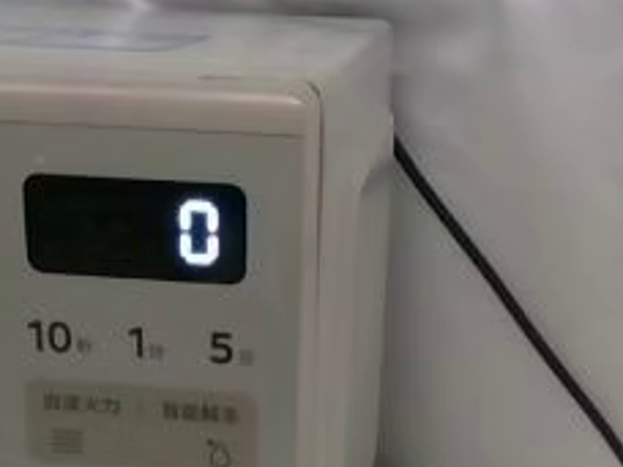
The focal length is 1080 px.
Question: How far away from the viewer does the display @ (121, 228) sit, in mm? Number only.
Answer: 255

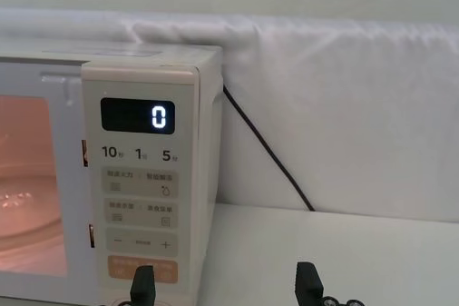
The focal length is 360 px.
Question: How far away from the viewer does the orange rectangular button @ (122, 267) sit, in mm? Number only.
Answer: 303

